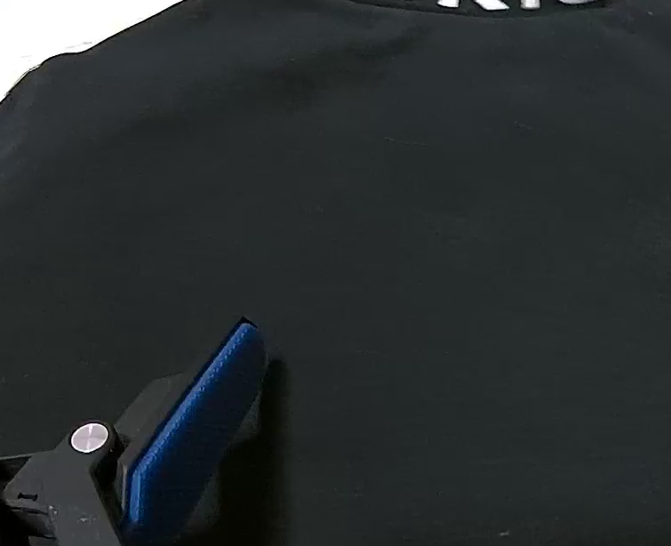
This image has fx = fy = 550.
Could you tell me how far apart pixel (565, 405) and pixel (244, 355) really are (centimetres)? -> 6.7 centimetres
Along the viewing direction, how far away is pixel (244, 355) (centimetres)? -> 11.2 centimetres
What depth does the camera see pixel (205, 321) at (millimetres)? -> 130 millimetres
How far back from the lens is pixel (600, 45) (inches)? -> 5.8 inches
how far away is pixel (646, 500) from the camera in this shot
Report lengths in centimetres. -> 9.3 centimetres
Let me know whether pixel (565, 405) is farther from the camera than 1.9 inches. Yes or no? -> Yes
